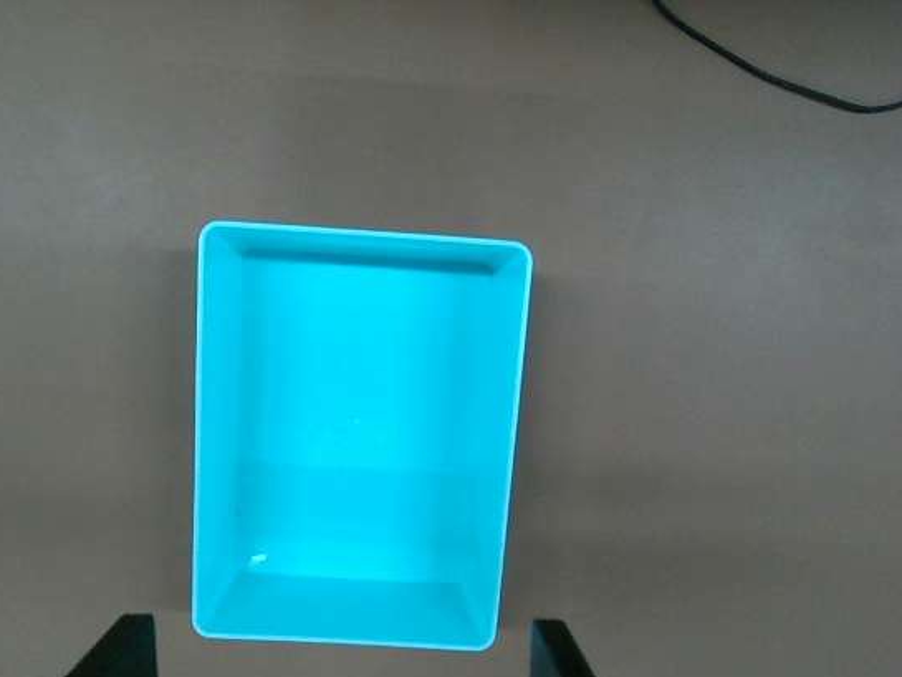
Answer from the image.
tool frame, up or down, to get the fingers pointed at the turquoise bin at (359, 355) up
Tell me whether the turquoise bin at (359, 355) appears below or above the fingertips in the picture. above
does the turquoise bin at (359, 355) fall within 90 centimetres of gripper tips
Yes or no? yes
